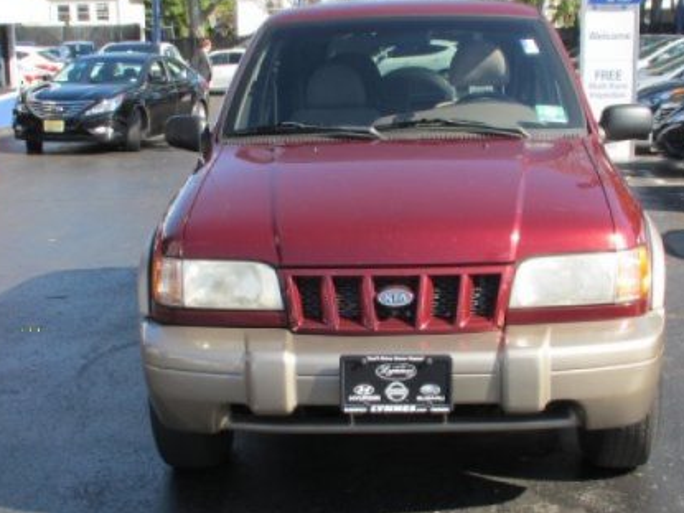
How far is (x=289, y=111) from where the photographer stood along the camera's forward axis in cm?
471

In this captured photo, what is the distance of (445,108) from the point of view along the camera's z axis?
4596mm

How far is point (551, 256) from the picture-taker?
3409 millimetres

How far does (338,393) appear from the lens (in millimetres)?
3348

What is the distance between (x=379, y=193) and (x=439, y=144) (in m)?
0.69

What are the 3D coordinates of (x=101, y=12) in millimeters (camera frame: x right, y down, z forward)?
(-17607, -17853, 79352)

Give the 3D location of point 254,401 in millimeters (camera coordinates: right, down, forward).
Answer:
(-272, 451, 3380)

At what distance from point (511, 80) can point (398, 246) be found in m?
1.66

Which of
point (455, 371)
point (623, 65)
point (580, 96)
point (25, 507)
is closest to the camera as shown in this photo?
point (455, 371)

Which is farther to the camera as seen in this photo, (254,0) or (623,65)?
(254,0)

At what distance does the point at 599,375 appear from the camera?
339cm

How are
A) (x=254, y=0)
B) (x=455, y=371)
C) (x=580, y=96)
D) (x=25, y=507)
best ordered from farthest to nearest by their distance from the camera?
(x=254, y=0) > (x=580, y=96) > (x=25, y=507) > (x=455, y=371)

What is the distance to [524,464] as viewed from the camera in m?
4.20

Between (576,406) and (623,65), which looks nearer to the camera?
(576,406)

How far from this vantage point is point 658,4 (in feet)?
127

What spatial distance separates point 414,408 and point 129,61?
15.7m

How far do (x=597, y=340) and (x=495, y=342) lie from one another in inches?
13.1

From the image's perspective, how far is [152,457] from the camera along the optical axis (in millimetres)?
4339

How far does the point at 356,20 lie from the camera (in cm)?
500

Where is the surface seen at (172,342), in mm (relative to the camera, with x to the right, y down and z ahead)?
(-546, 276, 3498)

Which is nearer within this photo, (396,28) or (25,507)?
(25,507)

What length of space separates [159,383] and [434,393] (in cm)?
90

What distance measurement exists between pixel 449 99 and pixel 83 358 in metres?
2.41
